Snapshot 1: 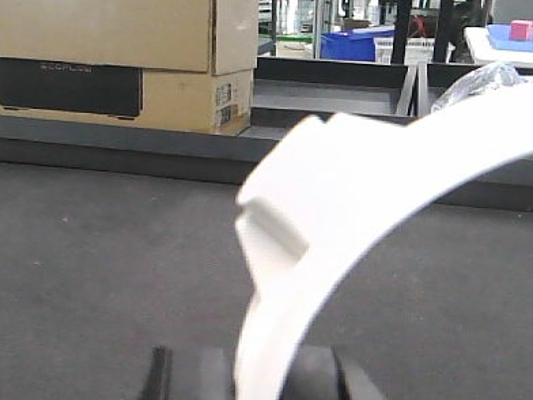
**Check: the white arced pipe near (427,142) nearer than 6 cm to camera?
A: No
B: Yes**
A

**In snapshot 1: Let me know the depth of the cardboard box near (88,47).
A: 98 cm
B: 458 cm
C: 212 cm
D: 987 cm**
A

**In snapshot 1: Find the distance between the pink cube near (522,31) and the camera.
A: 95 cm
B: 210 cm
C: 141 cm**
B

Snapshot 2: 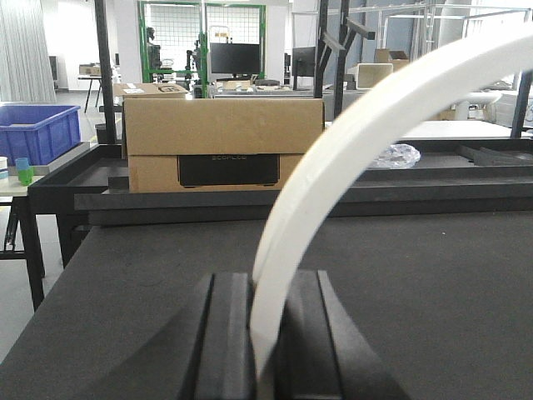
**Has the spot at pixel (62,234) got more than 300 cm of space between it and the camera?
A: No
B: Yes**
A

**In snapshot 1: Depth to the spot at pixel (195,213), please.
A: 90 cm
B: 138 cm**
A

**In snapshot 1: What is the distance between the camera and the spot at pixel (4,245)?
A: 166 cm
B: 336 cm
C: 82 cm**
C

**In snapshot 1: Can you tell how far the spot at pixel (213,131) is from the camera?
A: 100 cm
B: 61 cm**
A

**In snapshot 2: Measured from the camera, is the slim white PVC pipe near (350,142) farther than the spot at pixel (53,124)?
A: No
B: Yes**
A

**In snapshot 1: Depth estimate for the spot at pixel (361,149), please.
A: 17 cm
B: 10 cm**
B

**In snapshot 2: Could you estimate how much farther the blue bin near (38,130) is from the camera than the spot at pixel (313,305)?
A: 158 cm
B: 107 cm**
A

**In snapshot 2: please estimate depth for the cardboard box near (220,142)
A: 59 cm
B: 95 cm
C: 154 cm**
B

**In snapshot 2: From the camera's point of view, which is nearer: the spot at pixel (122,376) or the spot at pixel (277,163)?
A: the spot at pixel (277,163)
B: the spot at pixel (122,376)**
B

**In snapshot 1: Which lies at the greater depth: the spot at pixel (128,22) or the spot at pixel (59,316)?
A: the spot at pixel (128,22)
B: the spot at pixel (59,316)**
A

